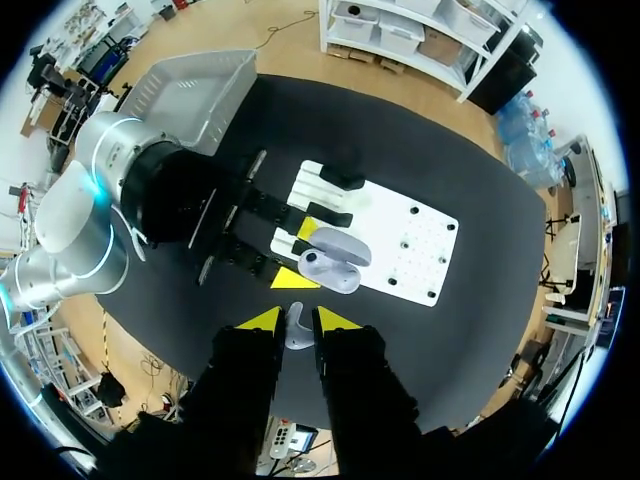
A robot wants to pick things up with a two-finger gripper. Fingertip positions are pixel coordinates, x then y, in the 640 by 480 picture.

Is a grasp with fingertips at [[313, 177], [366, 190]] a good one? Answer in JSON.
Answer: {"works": true}

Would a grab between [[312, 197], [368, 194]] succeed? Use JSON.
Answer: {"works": false, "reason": "slips"}

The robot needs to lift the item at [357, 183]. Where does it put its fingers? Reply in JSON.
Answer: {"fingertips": [[335, 195], [345, 169]]}

